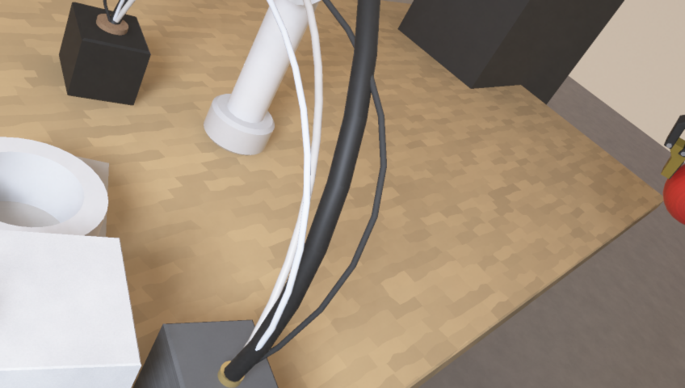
Input: Is the spot at <594, 24> more than 700mm from where the picture was taken?
Output: yes
Input: how much behind the spot at <262, 146> is the spot at <436, 199>
Output: approx. 117mm
Input: Range to the spot at <66, 216>?
Output: approx. 479mm
Input: Which is nearer to the camera, would you say: the spot at <143, 44> or the spot at <170, 335>?
Output: the spot at <170, 335>
Input: Find the depth of the spot at <270, 283>.
Output: approx. 544mm
Input: Straight-line distance, the spot at <170, 335> to the spot at <436, 199>?
Output: approx. 487mm
